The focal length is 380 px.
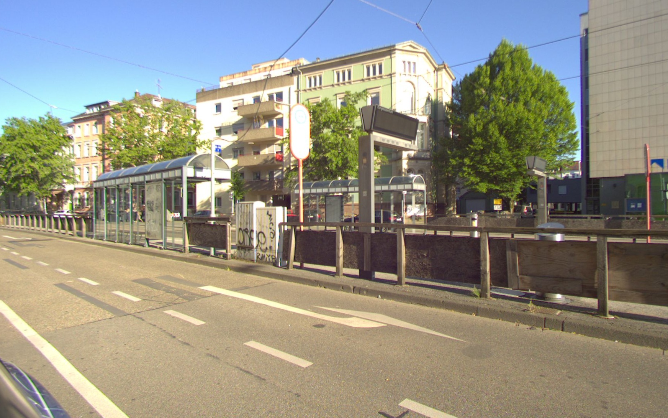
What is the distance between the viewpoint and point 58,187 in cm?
6383

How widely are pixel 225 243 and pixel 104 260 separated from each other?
14.0 feet

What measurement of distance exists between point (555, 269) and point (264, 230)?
6.09 metres

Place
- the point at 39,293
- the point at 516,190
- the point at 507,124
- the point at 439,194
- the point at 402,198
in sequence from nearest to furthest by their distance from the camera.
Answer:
the point at 39,293, the point at 402,198, the point at 507,124, the point at 516,190, the point at 439,194

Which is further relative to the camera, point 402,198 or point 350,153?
point 350,153

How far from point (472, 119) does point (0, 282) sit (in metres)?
29.2

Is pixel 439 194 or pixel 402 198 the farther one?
pixel 439 194

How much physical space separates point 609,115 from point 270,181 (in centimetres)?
3182

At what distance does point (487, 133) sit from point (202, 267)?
81.5ft

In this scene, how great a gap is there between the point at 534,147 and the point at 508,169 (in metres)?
3.33

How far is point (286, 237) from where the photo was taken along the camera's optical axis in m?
8.70

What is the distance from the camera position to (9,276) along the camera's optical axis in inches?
347

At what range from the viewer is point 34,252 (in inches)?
546

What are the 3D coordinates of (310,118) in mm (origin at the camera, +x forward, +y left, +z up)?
(8591, 528, 1988)

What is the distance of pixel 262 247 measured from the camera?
9015mm

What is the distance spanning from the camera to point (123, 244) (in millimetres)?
14679

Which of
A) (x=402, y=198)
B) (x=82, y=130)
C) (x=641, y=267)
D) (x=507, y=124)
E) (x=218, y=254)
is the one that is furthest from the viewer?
(x=82, y=130)

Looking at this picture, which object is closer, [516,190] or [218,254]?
[218,254]

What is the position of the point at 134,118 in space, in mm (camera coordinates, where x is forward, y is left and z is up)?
(41946, 21749, 9632)

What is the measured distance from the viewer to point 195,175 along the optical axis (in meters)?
11.8

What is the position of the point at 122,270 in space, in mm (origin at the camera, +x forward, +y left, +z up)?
(9365, 5119, -1432)

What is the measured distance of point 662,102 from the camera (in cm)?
3001

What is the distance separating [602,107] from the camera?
107 feet
